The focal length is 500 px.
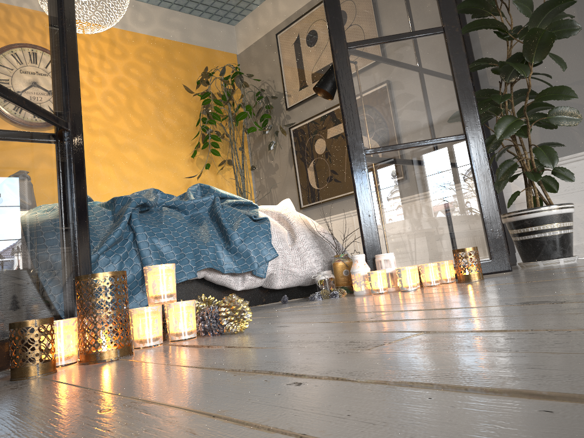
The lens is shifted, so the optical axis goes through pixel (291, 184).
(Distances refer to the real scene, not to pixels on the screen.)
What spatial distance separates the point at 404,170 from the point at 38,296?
167 cm

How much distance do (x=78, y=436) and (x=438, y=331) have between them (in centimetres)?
58

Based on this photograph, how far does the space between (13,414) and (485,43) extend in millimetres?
3452

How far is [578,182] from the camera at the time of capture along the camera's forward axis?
2.95 metres

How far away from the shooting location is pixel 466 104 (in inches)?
95.0

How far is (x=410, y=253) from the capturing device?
92.0 inches

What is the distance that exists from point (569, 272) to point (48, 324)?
1738 mm

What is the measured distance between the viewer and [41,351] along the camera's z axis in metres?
1.05

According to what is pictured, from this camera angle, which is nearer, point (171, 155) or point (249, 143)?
point (171, 155)

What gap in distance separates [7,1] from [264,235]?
1.45 meters

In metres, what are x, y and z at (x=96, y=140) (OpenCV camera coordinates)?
(-1.70, -0.38, 4.39)

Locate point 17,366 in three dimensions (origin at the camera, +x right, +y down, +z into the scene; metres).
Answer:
(-0.53, 0.35, 0.97)

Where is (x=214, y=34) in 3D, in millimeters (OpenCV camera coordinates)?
(-848, -1634, 5497)

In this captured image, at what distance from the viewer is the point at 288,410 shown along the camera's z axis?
0.48 m

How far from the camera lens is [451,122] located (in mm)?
2417

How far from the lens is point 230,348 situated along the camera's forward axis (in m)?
1.01

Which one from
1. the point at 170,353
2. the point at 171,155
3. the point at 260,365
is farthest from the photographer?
the point at 171,155

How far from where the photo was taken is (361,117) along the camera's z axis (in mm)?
2468

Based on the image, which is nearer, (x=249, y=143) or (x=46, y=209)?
(x=46, y=209)

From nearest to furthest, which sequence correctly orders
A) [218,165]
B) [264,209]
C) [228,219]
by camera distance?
[228,219] < [264,209] < [218,165]

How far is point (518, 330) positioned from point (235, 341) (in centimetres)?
59

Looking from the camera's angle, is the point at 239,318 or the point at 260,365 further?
the point at 239,318

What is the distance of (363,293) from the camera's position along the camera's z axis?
2.20 meters
